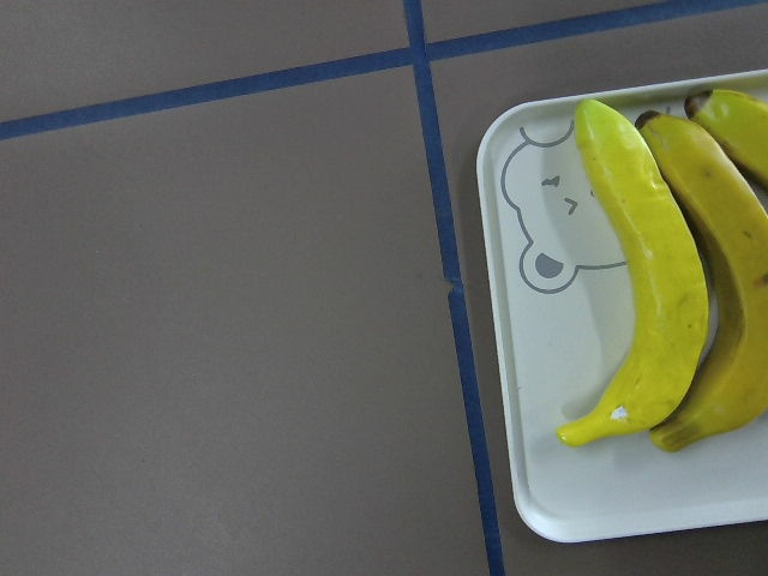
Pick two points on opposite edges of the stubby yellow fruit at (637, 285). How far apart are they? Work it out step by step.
Real size ≈ 16.2 cm
Endpoints: (629, 432), (645, 144)
Apparent size = sqrt((645 - 629)^2 + (432 - 144)^2) = 288 px
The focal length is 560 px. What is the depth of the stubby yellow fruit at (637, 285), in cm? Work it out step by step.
Distance from the camera = focal length * real size / apparent size = 560 * 16.2 / 288 = 31.5 cm
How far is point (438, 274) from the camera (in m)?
0.340
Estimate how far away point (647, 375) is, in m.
0.318
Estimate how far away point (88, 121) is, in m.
0.335
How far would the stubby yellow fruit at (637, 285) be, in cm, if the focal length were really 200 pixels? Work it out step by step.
Distance from the camera = focal length * real size / apparent size = 200 * 16.2 / 288 = 11.2 cm
